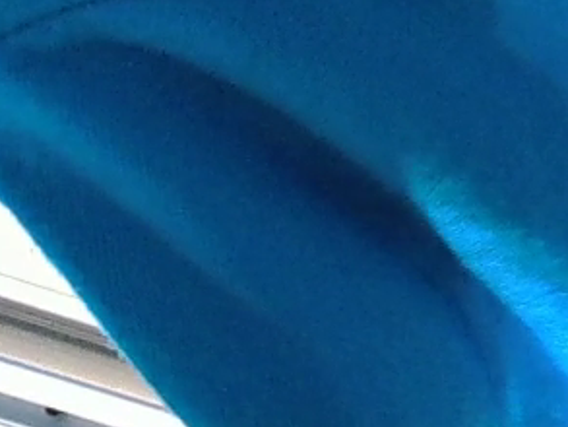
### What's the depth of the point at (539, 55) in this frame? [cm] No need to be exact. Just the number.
13

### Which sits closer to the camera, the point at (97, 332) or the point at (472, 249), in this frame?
point at (472, 249)

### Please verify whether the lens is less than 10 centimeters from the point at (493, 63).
no

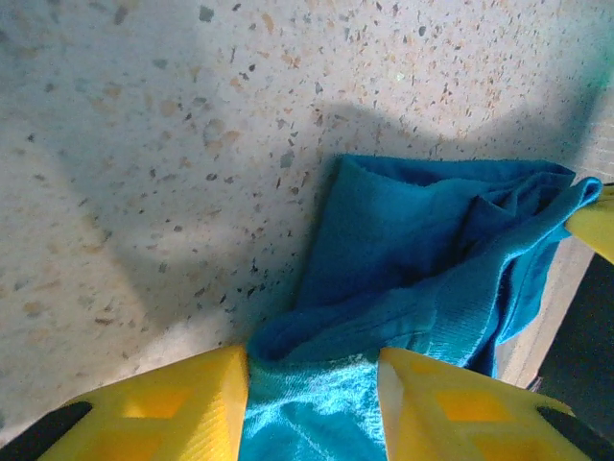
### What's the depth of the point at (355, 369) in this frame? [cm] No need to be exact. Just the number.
10

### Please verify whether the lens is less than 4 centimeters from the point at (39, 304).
no

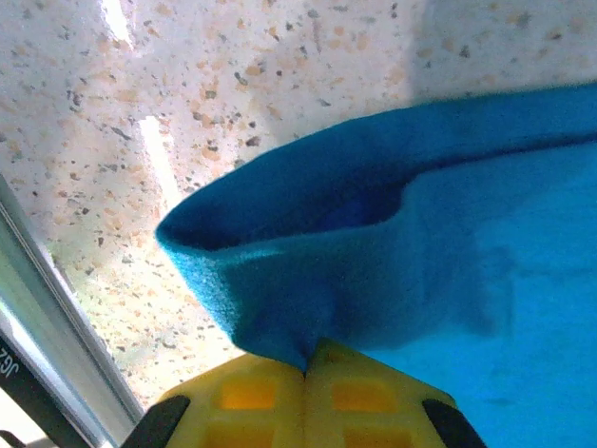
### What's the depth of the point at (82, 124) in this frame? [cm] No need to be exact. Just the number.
8

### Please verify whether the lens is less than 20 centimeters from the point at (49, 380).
yes

